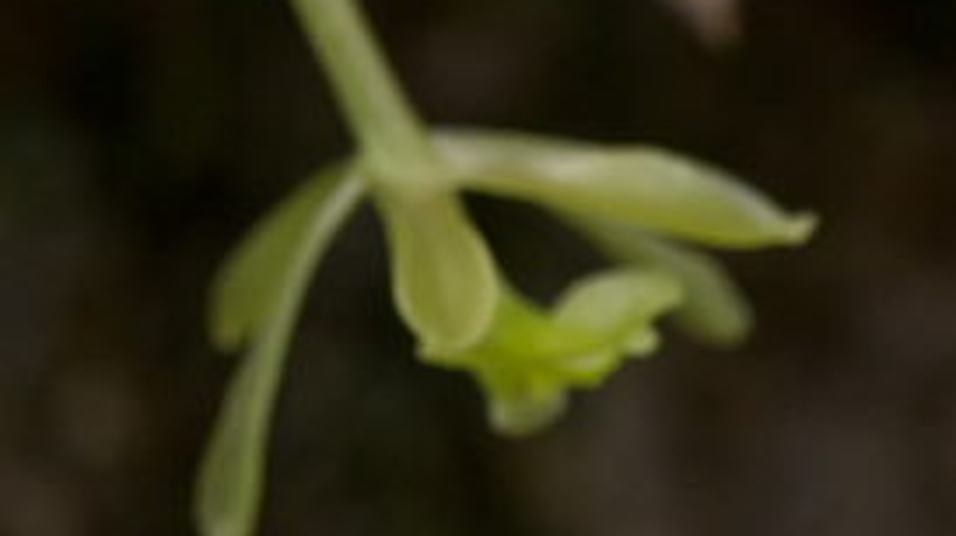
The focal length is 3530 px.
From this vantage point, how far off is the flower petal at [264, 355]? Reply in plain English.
Roughly 4.7 inches from the viewpoint.
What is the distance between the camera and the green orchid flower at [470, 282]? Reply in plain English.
It's 4.6 inches away.
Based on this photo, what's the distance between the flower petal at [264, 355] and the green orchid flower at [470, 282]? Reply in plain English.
0.3 inches
